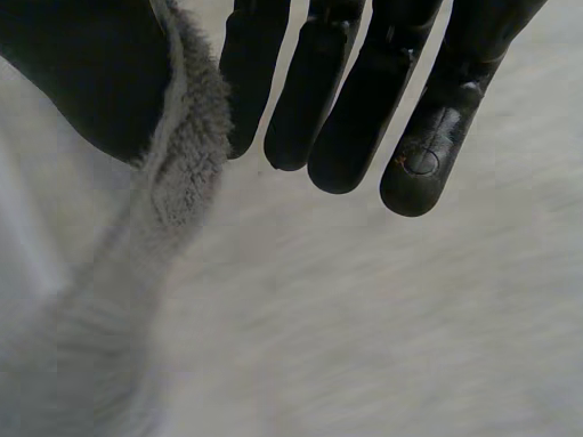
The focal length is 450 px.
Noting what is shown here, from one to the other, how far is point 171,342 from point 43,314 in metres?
0.155

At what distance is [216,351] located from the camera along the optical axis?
1.784 feet

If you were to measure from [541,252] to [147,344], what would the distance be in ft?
1.559

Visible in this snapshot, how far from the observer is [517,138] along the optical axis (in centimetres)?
54.2

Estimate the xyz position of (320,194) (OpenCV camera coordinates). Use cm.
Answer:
(3.5, -3.0, 56.2)

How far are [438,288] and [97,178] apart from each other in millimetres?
464

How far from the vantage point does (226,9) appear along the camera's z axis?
0.629 meters

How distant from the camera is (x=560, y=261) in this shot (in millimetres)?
511

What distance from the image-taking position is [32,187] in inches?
24.38

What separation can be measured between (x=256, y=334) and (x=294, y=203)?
6.53 inches

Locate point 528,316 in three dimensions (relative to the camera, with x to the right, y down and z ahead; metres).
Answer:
(0.260, 0.108, 0.505)

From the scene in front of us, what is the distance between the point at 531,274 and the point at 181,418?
0.435m

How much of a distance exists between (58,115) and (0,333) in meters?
0.321

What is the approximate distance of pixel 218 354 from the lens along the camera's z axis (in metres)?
0.543

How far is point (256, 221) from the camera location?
0.566 m

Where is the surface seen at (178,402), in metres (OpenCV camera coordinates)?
(-0.136, 0.220, 0.539)

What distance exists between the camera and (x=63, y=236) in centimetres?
59.9

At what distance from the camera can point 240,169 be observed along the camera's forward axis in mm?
582
